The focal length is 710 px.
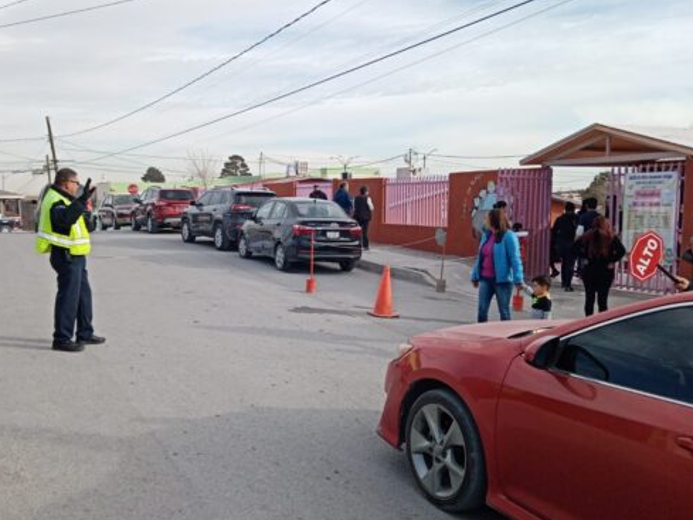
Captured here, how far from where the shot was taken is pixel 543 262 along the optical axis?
15.2m

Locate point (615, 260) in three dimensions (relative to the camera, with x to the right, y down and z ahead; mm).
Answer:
(3398, 0, 9097)

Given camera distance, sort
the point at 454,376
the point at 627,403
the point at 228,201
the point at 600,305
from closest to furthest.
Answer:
the point at 627,403 → the point at 454,376 → the point at 600,305 → the point at 228,201

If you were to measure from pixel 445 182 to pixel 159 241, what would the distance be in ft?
30.4

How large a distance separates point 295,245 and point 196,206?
285 inches

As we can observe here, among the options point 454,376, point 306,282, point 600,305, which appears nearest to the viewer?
point 454,376

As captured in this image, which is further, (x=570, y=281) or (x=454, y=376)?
(x=570, y=281)

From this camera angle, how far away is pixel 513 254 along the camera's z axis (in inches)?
313

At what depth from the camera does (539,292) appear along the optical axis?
701 centimetres

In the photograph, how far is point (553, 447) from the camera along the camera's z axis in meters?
3.29

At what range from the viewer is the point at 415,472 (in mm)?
4173

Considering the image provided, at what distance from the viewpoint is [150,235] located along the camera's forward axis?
25.0 meters

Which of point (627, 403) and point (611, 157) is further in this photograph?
point (611, 157)

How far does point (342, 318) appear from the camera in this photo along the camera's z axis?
32.1 ft

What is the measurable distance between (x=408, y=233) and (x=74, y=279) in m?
13.5

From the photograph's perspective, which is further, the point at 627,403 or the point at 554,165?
the point at 554,165

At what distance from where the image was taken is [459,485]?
3.84 metres

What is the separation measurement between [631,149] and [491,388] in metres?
11.5

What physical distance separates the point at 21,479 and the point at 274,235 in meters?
11.3

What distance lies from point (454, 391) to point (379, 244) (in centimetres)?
1714

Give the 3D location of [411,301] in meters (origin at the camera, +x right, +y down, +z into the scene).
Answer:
(1.08, 0.68, 11.79)

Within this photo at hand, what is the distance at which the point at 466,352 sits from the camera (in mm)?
3963

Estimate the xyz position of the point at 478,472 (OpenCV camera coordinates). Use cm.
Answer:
(69, 112, 374)
